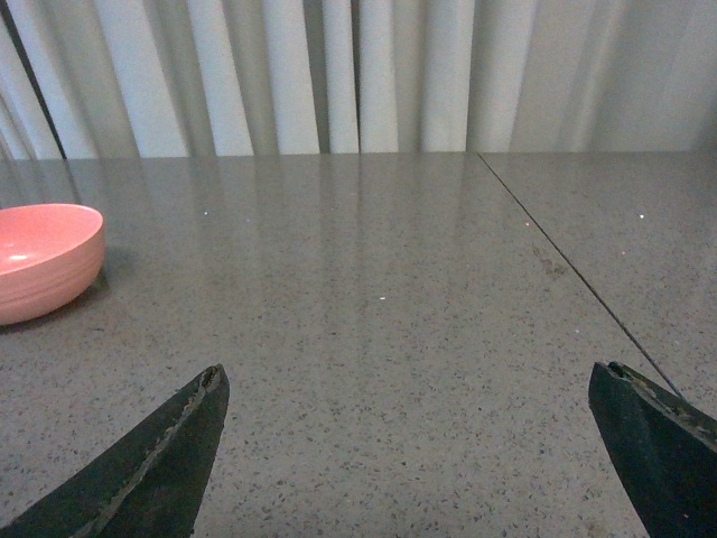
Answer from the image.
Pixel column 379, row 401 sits 256 mm from the camera.
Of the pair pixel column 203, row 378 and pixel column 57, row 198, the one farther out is pixel column 57, row 198.
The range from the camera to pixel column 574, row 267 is 391 mm.
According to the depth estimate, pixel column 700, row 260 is 396 mm from the camera.
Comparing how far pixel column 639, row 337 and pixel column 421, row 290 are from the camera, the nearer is pixel column 639, row 337.
